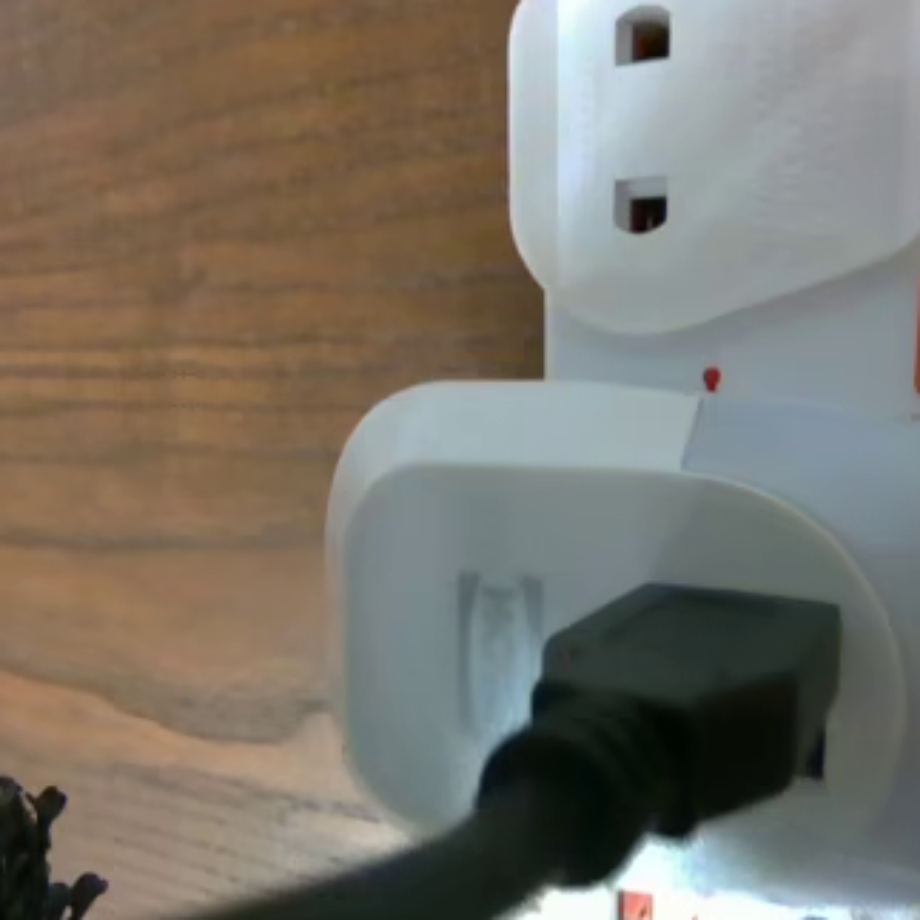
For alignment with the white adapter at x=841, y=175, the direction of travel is right.
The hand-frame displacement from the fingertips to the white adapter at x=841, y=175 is 3.9 cm right, 6.2 cm up and 3.1 cm forward.
